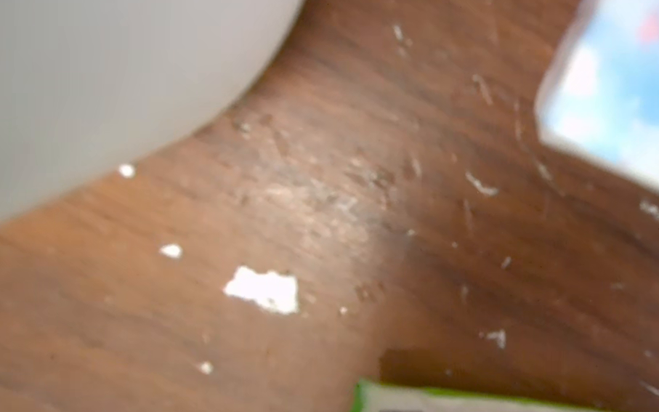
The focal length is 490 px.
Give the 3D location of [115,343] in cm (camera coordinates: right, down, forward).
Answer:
(-4.0, 2.6, 11.1)

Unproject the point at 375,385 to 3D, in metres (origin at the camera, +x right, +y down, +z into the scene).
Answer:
(0.009, 0.031, 0.089)

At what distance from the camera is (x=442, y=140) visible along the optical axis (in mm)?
79

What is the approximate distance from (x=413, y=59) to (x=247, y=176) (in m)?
0.035

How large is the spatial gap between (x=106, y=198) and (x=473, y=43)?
70mm

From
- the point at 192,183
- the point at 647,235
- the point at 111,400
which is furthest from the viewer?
the point at 111,400

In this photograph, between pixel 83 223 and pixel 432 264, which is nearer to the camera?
pixel 432 264

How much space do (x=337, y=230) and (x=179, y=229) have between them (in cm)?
2.9

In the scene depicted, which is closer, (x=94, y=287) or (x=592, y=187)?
(x=592, y=187)

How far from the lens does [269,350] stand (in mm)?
100

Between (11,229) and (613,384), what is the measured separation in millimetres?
114

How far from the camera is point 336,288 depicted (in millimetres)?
92

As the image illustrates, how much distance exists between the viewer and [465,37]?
7.3cm

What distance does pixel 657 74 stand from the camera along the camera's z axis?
0.047 metres

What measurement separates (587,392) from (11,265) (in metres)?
0.111

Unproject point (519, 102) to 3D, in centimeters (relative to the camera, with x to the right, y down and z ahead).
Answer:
(3.0, -1.5, 7.3)

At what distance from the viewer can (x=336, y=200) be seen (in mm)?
88

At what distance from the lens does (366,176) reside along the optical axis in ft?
0.278

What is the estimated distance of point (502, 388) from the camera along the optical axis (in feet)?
0.282

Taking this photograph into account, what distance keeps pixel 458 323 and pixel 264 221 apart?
1.51 inches

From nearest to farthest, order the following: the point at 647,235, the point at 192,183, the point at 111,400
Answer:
the point at 647,235 < the point at 192,183 < the point at 111,400

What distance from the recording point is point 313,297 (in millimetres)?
94

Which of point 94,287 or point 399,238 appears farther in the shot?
point 94,287
